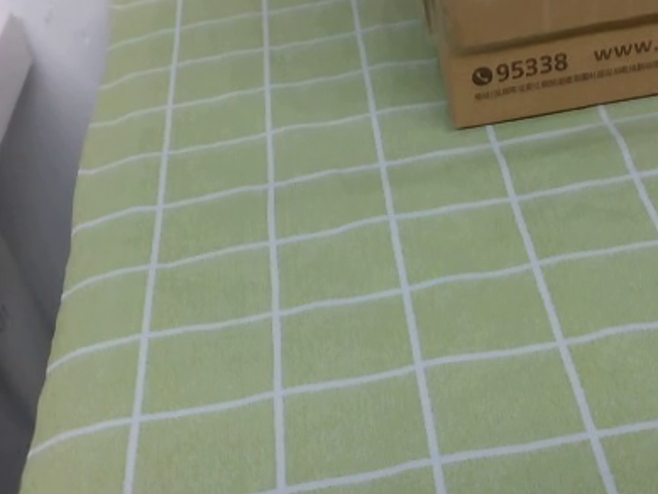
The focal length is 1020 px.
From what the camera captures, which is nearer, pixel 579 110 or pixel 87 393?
pixel 87 393

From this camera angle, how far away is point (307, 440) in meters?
0.337

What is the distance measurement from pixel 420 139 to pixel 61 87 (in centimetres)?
32.8

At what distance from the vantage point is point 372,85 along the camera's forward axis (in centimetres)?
50.9

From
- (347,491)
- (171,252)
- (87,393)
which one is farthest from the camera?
(171,252)

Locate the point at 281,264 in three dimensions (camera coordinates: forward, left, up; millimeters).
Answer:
(411, 19, -7)

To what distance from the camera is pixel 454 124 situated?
0.464 meters

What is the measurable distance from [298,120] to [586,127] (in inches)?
5.41

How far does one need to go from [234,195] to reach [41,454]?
0.149 m

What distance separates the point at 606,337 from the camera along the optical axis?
34.8cm

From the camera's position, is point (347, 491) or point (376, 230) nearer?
point (347, 491)

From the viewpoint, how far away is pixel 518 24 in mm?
422

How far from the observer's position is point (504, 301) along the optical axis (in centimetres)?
37.1

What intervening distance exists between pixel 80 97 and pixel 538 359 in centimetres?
45.5

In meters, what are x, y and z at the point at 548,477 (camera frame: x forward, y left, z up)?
(0.307, -0.067, -0.070)

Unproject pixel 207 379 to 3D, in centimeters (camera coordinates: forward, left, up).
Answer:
(36.9, 4.4, -4.8)

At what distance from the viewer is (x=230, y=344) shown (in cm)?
38.0

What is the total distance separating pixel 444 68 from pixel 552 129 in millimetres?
56

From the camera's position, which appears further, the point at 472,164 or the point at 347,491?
the point at 472,164

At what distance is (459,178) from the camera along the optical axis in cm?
43.5

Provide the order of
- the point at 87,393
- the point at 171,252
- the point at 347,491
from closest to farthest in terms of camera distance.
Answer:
the point at 347,491
the point at 87,393
the point at 171,252

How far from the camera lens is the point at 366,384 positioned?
0.351 metres

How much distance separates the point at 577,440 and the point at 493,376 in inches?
1.56
